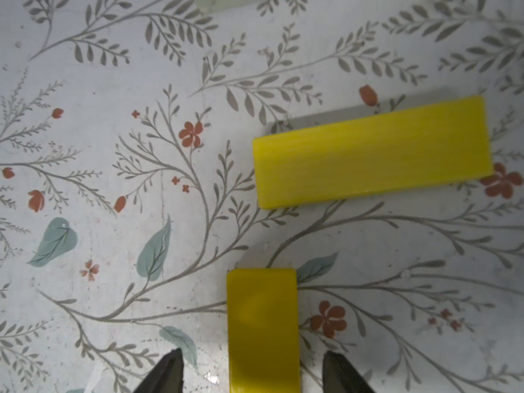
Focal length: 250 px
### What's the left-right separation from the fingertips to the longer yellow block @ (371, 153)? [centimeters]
Right by 4.5 centimeters

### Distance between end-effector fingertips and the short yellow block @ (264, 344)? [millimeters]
11 millimeters

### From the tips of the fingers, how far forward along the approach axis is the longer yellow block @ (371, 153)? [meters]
0.039 meters

